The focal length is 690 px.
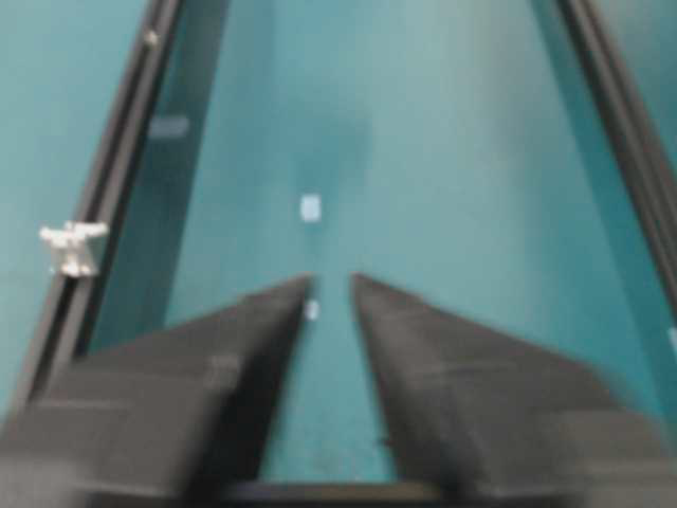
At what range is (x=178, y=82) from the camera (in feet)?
1.521

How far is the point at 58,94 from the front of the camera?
1.471ft

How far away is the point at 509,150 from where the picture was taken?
0.444 metres

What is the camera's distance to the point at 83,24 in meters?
0.496

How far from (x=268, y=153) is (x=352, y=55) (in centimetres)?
12.0

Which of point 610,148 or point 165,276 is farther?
point 610,148

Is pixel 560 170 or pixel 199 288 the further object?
pixel 560 170

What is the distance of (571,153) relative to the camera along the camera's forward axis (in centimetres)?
44.6

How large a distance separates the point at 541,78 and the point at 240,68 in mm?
215

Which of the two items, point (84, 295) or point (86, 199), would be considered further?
point (86, 199)

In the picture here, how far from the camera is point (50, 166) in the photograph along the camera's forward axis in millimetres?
408

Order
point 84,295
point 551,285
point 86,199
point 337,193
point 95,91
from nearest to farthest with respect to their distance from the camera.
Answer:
point 84,295 < point 86,199 < point 551,285 < point 337,193 < point 95,91

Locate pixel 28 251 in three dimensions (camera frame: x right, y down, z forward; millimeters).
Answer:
(-164, -7, 369)

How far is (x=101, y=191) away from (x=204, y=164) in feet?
0.266

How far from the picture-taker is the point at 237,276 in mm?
368

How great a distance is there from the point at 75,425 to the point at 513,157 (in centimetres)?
40.4

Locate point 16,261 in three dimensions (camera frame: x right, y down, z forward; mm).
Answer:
(-168, -1, 364)

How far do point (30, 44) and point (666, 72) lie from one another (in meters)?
0.459

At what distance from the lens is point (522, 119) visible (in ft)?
1.525

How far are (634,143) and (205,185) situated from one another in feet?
0.828

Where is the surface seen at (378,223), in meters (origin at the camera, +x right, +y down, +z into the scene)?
(0.025, -0.023, 0.398)

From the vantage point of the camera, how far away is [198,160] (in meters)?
0.420

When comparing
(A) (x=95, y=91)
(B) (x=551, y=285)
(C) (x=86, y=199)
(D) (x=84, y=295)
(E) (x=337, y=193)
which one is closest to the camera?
(D) (x=84, y=295)
